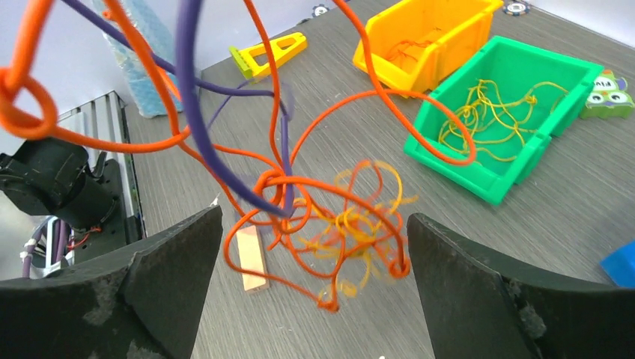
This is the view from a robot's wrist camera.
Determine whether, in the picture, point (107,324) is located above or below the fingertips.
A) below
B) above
A)
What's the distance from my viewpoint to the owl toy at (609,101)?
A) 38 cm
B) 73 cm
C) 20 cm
A)
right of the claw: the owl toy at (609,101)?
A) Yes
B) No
A)
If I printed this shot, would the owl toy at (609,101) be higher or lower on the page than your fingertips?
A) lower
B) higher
B)
